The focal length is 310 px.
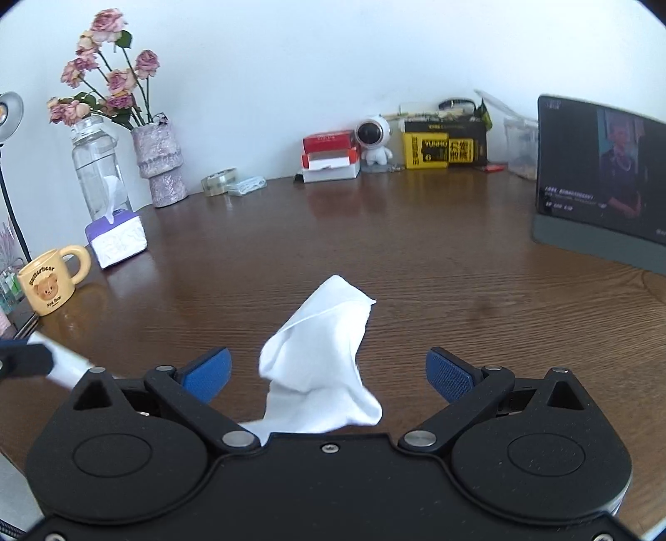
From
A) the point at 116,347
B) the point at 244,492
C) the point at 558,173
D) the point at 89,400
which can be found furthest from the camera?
the point at 558,173

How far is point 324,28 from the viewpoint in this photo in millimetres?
565

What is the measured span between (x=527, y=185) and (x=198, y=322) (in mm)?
584

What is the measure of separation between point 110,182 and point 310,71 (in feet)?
1.671

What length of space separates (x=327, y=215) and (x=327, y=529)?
0.449 meters

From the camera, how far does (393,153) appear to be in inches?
26.62

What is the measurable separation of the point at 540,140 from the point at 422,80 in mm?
374

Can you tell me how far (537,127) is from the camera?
1.497ft

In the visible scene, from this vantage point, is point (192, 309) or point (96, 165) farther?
point (96, 165)

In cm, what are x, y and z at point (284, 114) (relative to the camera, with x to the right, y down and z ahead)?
(-10.7, -39.1, 68.9)

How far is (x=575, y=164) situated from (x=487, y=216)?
0.549 feet

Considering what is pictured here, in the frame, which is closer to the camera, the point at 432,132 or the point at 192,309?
the point at 192,309

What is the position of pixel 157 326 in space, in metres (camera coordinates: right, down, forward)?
(-0.171, 0.054, 0.274)

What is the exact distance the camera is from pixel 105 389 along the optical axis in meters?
0.063

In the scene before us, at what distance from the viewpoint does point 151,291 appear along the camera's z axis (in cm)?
34.2

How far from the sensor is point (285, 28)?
57.2 cm

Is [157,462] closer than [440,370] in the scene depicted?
Yes

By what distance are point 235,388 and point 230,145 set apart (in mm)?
710

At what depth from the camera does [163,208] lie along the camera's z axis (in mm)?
732

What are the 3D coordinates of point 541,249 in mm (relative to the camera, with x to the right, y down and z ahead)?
(241, -27, 291)

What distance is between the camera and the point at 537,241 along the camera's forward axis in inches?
11.95

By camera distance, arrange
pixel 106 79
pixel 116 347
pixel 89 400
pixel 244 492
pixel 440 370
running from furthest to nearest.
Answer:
pixel 106 79
pixel 116 347
pixel 440 370
pixel 89 400
pixel 244 492

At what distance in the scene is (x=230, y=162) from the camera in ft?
2.508
